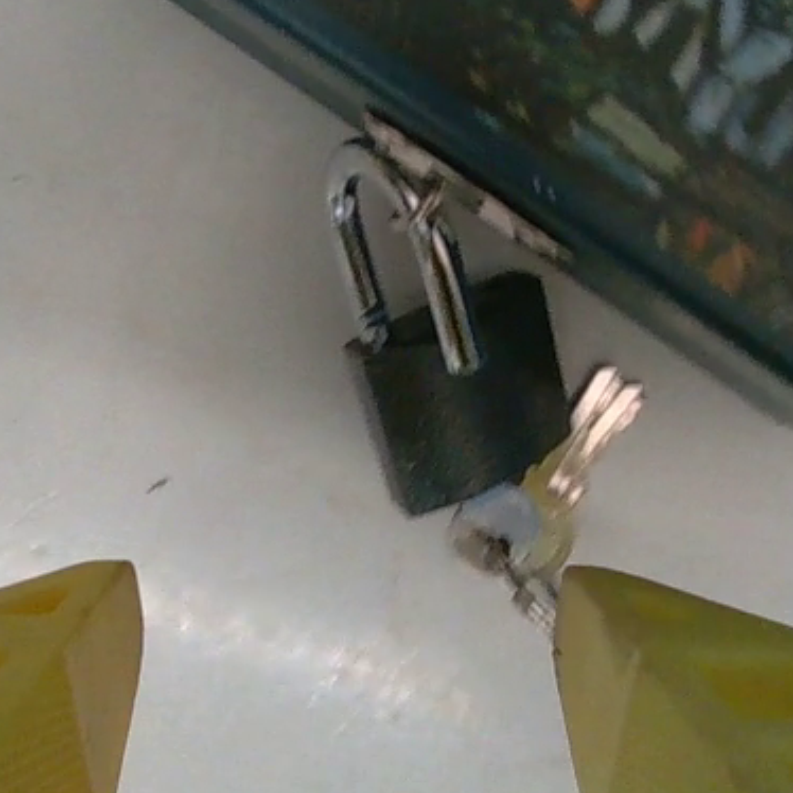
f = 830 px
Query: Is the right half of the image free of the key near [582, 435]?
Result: no
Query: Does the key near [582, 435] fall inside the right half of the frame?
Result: yes
